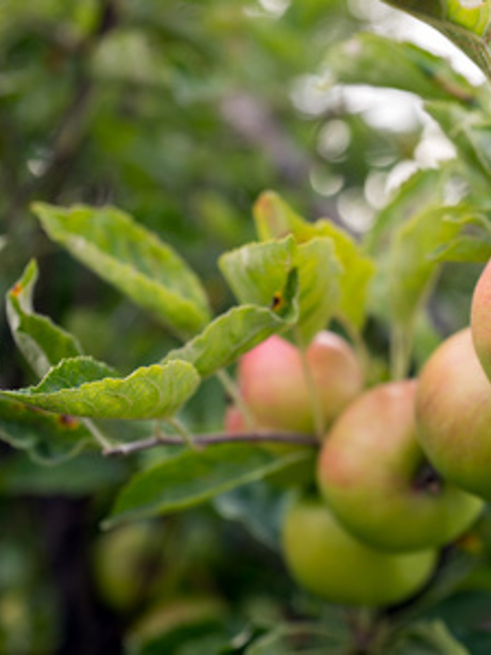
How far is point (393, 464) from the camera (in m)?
0.516
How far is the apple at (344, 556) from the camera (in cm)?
55.9
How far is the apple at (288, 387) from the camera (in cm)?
55.4
